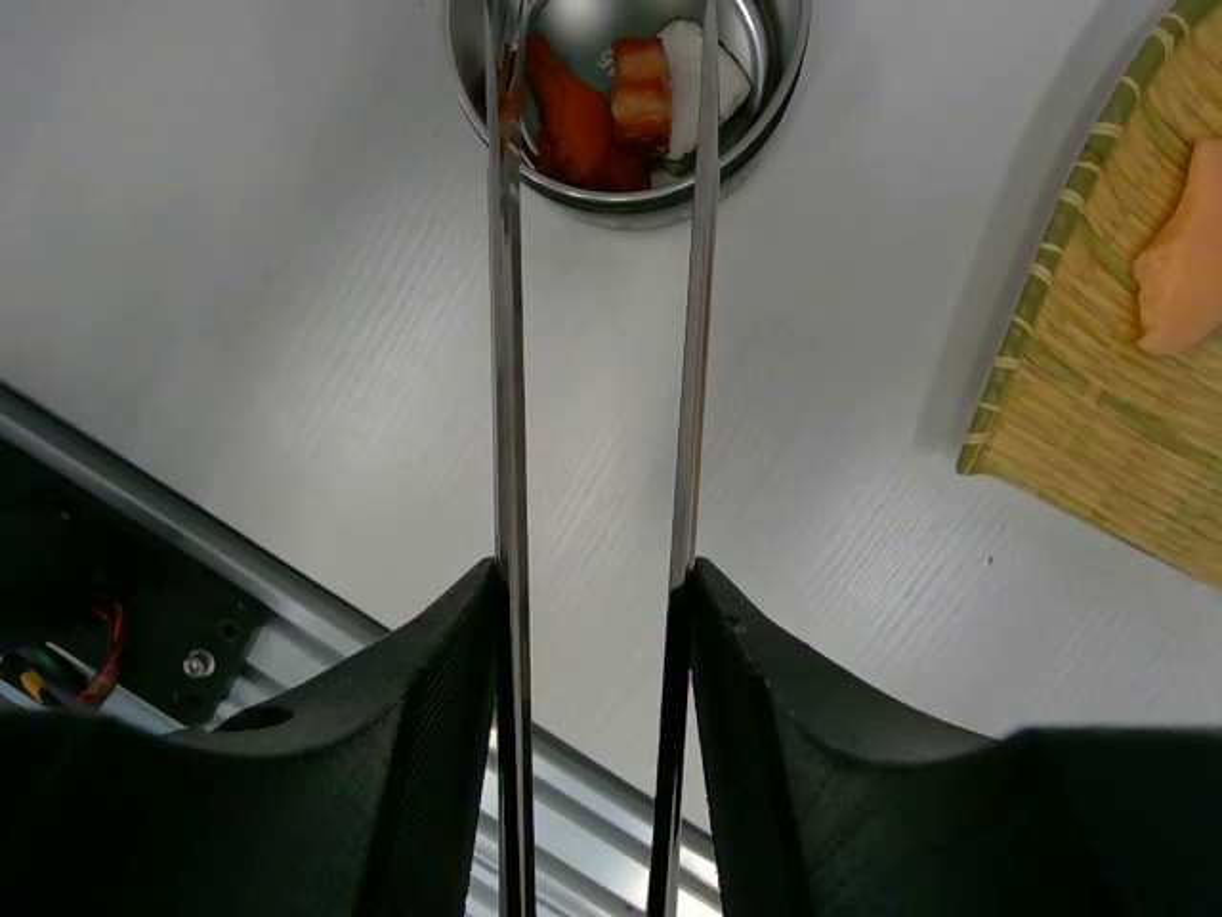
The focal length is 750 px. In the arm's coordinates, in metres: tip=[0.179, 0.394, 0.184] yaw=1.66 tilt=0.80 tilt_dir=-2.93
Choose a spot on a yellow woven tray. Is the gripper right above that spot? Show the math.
Yellow woven tray: at (1104, 428)
Where the gripper would land: (646, 481)
Error right in the image: about 0.171 m
Error up in the image: about 0.026 m
Image right, in the arm's axes = (cos(yaw), sin(yaw)) = (cos(1.66), sin(1.66)) = (-0.089, 0.996)
Image up, in the arm's axes = (-sin(yaw), cos(yaw)) = (-0.996, -0.089)
Move = error right * image right + error up * image up = 0.171 * (-0.089, 0.996) + 0.026 * (-0.996, -0.089) = (-0.041, 0.168) m
Target = tip + move = (0.179, 0.394) + (-0.041, 0.168) = (0.138, 0.562) m
Distance to move = sqrt((-0.041)^2 + 0.168^2) = 0.173 m
Lined up (within 0.02 m)? 0.173 >= 0.02, so no
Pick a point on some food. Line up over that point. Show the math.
Food: at (1177, 272)
Where the gripper would land: (646, 481)
Error right in the image: about 0.189 m
Error up in the image: about 0.082 m
Image right, in the arm's axes = (cos(yaw), sin(yaw)) = (cos(1.66), sin(1.66)) = (-0.089, 0.996)
Image up, in the arm's axes = (-sin(yaw), cos(yaw)) = (-0.996, -0.089)
Move = error right * image right + error up * image up = 0.189 * (-0.089, 0.996) + 0.082 * (-0.996, -0.089) = (-0.098, 0.181) m
Target = tip + move = (0.179, 0.394) + (-0.098, 0.181) = (0.081, 0.575) m
Distance to move = sqrt((-0.098)^2 + 0.181^2) = 0.206 m
Lined up before moving (within 0.02 m)? 0.206 >= 0.02, so no
